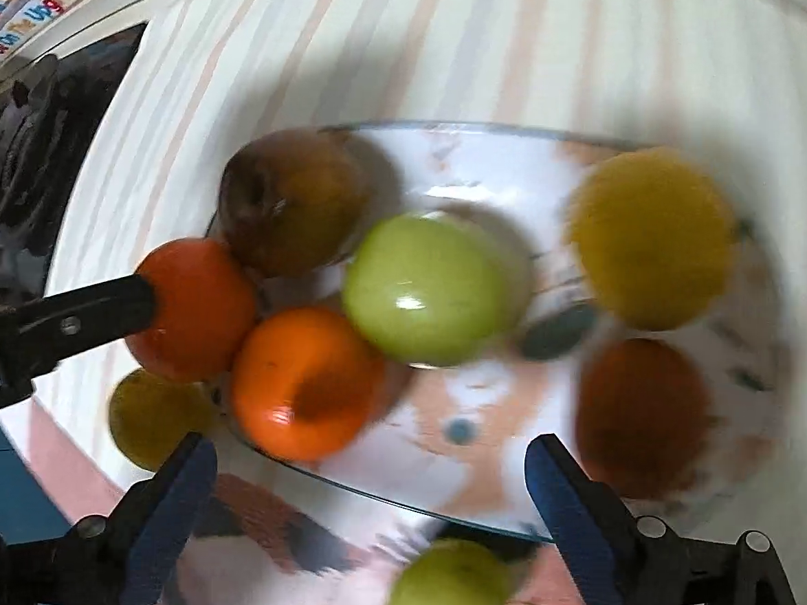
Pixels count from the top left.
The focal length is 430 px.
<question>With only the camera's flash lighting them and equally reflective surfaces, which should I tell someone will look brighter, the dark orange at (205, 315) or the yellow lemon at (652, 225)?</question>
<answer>the yellow lemon</answer>
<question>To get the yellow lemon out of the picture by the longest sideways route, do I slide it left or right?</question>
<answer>left</answer>
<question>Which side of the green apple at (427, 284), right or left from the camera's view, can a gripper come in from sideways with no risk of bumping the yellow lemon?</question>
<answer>left</answer>
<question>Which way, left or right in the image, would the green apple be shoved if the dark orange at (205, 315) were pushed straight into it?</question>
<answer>right</answer>
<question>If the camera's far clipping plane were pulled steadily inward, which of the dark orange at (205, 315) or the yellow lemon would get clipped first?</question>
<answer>the dark orange</answer>
